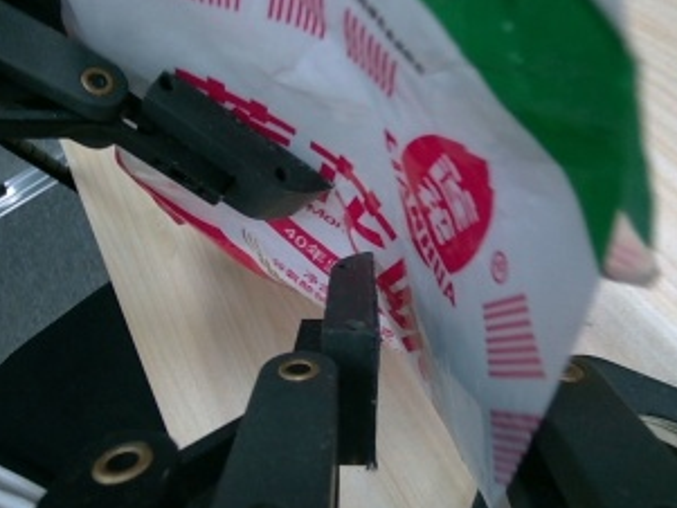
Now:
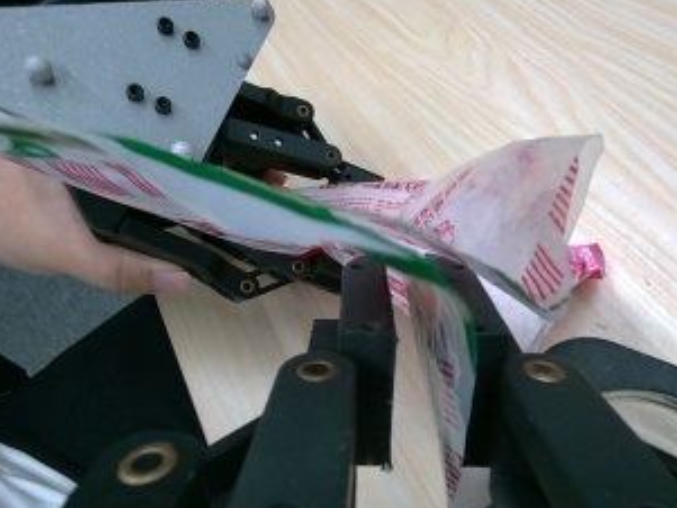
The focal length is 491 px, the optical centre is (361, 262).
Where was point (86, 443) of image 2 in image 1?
[50, 444]
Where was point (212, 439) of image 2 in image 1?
[180, 446]
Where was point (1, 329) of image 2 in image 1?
out of view
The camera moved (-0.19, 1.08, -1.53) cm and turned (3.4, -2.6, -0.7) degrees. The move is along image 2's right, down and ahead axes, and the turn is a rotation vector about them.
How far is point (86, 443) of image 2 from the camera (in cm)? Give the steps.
Match in image 1: (50, 444)
Lens distortion: small
Without the rotation = (50, 444) rotated by (-3.4, 2.6, 0.7) degrees = (71, 469)
Disparity in y = 469 - 443 = 26 px
Pixels from centre = 469 - 262 = 207 px
Depth = (focal length * move down - pixels from centre * move ahead) / disparity = (491 * 1.08 - 207 * (-1.53)) / 26 = (530.28 - (-316.71)) / 26 = 846.99 / 26 = 32.6 cm
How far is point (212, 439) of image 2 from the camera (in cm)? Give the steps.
Match in image 1: (180, 446)
Lens distortion: small
Without the rotation = (180, 446) rotated by (-3.4, 2.6, 0.7) degrees = (198, 475)
Disparity in y = 475 - 439 = 36 px
Pixels from centre = 475 - 262 = 213 px
Depth = (focal length * move down - pixels from centre * move ahead) / disparity = (491 * 1.08 - 213 * (-1.53)) / 36 = (530.28 - (-325.89)) / 36 = 856.17 / 36 = 23.8 cm
